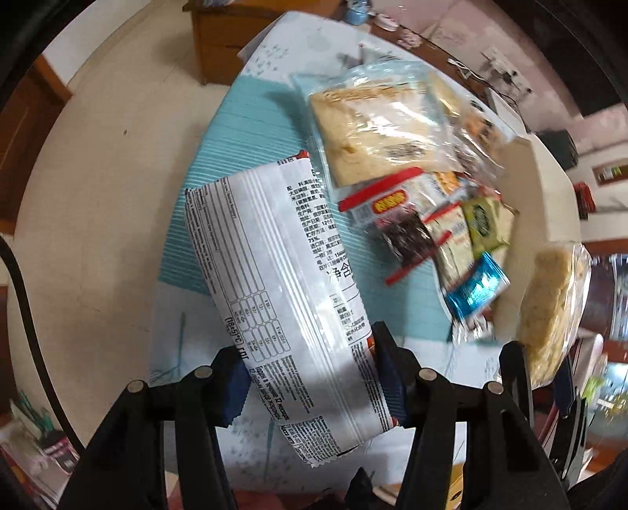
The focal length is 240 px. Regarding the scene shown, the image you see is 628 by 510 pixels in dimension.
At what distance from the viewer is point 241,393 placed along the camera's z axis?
8.0 centimetres

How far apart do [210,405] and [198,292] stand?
13.8 cm

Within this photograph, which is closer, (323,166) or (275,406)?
(275,406)

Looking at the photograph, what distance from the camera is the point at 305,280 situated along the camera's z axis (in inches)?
3.30

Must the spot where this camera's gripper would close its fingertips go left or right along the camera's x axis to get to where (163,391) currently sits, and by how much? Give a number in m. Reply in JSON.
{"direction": "left", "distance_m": 0.053}

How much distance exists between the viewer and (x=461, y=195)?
235 millimetres

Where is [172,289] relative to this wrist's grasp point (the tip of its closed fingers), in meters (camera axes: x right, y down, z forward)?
(-0.118, -0.015, 0.049)

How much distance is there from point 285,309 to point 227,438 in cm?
19.8

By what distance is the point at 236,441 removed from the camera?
7.23 inches

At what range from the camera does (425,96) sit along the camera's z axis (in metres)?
0.182

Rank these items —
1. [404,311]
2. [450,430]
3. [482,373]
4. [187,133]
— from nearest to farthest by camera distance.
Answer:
[450,430]
[404,311]
[482,373]
[187,133]

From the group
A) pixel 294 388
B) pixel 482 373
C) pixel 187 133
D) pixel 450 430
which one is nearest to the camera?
pixel 450 430

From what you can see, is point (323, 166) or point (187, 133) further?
point (187, 133)

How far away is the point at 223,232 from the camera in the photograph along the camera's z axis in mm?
79

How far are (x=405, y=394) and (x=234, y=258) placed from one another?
74 mm

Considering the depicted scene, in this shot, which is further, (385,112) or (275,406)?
(385,112)

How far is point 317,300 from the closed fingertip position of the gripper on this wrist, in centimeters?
5.1

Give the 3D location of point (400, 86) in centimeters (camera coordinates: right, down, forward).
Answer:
(8.2, -16.6, 16.6)

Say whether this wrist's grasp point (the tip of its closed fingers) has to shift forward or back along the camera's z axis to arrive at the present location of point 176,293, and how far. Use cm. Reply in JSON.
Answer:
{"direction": "forward", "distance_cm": 5.0}

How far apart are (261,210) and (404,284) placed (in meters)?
0.186

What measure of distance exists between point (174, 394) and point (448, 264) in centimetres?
25.0

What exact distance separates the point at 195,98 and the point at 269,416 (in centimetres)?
116.4

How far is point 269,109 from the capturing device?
7.93 inches

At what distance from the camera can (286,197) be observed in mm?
83

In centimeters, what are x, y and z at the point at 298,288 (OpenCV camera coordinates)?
(-0.5, 0.8, 8.3)

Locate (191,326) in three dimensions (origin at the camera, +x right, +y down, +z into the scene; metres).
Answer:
(-0.102, 0.051, 0.182)

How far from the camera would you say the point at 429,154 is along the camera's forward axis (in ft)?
0.637
